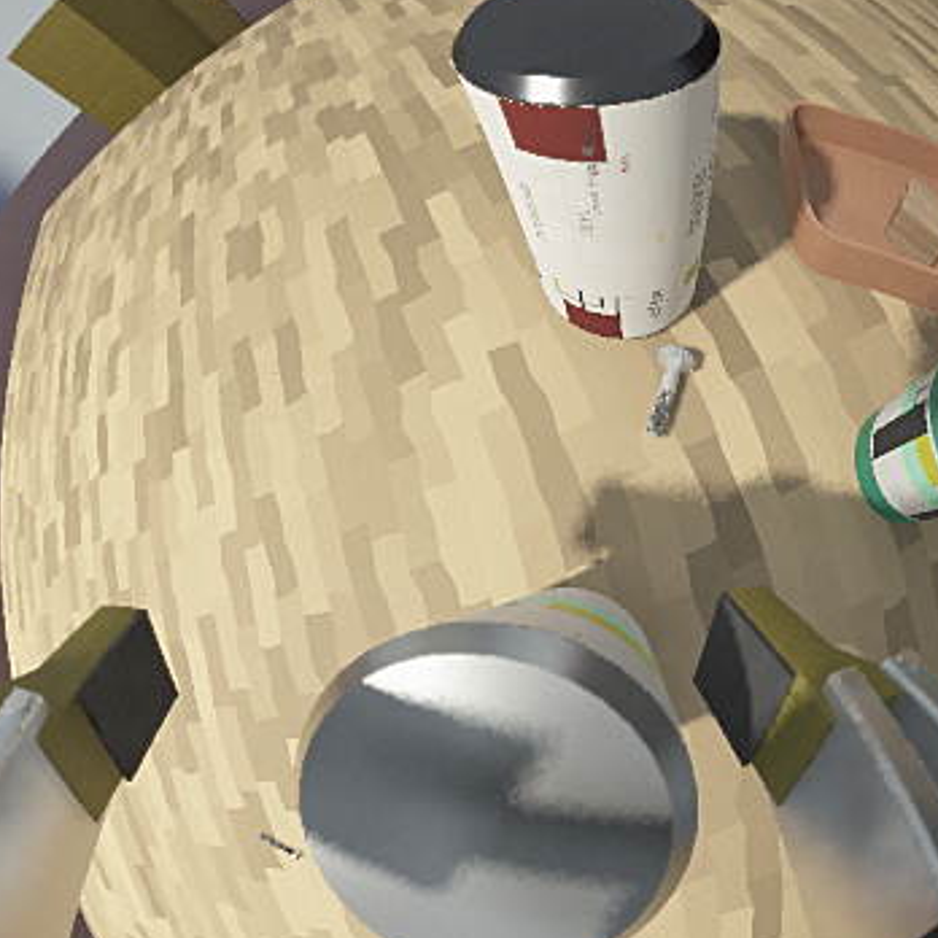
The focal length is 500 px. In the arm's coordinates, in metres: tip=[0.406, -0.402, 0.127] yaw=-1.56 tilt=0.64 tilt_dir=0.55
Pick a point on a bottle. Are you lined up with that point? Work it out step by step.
Bottle: pixel (936, 432)
Spot straight below the gripper: (532, 613)
Gap right in the picture ≈ 0.132 m
Gap up in the picture ≈ 0.040 m
Picture right, in the arm's axes = (cos(yaw), sin(yaw)) = (cos(-1.56), sin(-1.56)) = (0.011, -1.000)
Picture up, in the arm's axes = (-sin(yaw), cos(yaw)) = (1.000, 0.011)
Move = gap right × picture right + gap up × picture up = 0.132 × (0.011, -1.000) + 0.040 × (1.000, 0.011) = (0.041, -0.132) m
Goal = tip + move = (0.406, -0.402) + (0.041, -0.132) = (0.447, -0.534) m
Length of the move = √(0.041² + (-0.132)²) = 0.138 m
Lined up (within 0.02 m)? 0.138 ≥ 0.02, so no
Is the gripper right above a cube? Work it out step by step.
Cube: pixel (904, 230)
Spot straight below the gripper: (532, 613)
Gap right in the picture ≈ 0.188 m
Gap up in the picture ≈ 0.136 m
Picture right, in the arm's axes = (cos(yaw), sin(yaw)) = (cos(-1.56), sin(-1.56)) = (0.011, -1.000)
Picture up, in the arm's axes = (-sin(yaw), cos(yaw)) = (1.000, 0.011)
Move = gap right × picture right + gap up × picture up = 0.188 × (0.011, -1.000) + 0.136 × (1.000, 0.011) = (0.138, -0.187) m
Goal = tip + move = (0.406, -0.402) + (0.138, -0.187) = (0.544, -0.589) m
Length of the move = √(0.138² + (-0.187)²) = 0.232 m
Lined up (within 0.02 m)? 0.232 ≥ 0.02, so no
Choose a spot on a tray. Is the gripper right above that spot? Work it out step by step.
Tray: pixel (869, 206)
Spot straight below the gripper: (532, 613)
Gap right in the picture ≈ 0.186 m
Gap up in the picture ≈ 0.159 m
Picture right, in the arm's axes = (cos(yaw), sin(yaw)) = (cos(-1.56), sin(-1.56)) = (0.011, -1.000)
Picture up, in the arm's axes = (-sin(yaw), cos(yaw)) = (1.000, 0.011)
Move = gap right × picture right + gap up × picture up = 0.186 × (0.011, -1.000) + 0.159 × (1.000, 0.011) = (0.161, -0.184) m
Goal = tip + move = (0.406, -0.402) + (0.161, -0.184) = (0.567, -0.586) m
Length of the move = √(0.161² + (-0.184)²) = 0.244 m
Lined up (within 0.02 m)? 0.244 ≥ 0.02, so no
